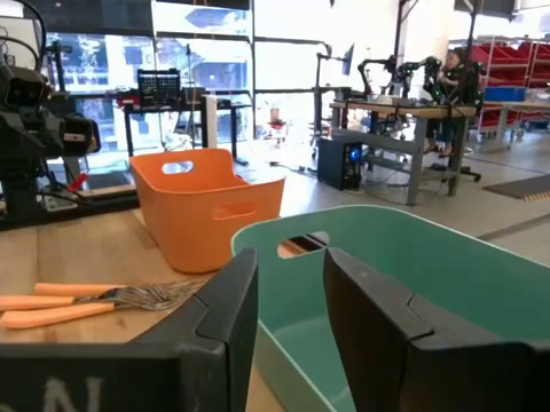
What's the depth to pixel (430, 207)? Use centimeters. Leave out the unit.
333
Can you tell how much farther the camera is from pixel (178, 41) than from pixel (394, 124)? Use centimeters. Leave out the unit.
82
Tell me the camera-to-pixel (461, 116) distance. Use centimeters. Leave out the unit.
332
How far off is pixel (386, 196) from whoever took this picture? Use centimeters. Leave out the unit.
364
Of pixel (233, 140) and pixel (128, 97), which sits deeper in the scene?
pixel (233, 140)
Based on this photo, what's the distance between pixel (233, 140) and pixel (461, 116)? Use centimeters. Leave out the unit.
277
